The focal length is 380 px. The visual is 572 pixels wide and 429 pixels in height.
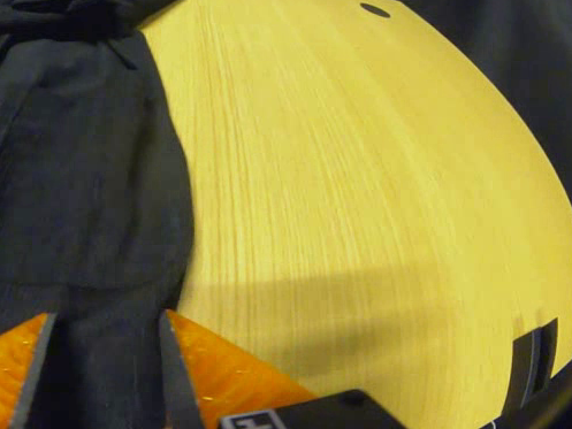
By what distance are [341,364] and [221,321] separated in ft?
0.213

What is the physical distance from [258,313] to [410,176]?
0.178 m

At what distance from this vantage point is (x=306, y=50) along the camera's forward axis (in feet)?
1.247

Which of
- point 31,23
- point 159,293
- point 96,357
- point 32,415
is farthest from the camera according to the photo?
point 31,23

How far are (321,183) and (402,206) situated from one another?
64 mm

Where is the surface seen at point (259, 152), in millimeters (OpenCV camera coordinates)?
(-16, -45, 242)

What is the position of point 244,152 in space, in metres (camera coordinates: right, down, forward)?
(-0.025, -0.044, 0.237)

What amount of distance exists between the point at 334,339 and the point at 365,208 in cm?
9.8

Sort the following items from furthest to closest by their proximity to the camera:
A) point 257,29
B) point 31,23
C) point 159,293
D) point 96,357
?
point 257,29, point 31,23, point 159,293, point 96,357

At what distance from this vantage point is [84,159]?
179mm

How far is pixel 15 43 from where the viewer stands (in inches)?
8.83

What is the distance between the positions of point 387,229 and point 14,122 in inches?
9.38

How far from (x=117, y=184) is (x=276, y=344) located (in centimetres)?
11.8

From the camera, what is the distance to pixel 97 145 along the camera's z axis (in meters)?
0.188

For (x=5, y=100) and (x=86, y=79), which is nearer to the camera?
(x=5, y=100)

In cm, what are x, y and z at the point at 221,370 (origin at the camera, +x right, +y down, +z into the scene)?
(-1.5, 5.3, 10.7)

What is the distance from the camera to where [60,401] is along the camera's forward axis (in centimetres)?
10.9

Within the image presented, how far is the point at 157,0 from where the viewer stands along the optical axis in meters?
0.337

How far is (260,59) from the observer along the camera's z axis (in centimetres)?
33.2

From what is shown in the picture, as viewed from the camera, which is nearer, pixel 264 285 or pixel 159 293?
pixel 159 293

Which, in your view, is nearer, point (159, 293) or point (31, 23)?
point (159, 293)

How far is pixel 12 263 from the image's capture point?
13.2 centimetres

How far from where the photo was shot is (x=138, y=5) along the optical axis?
30.7 cm
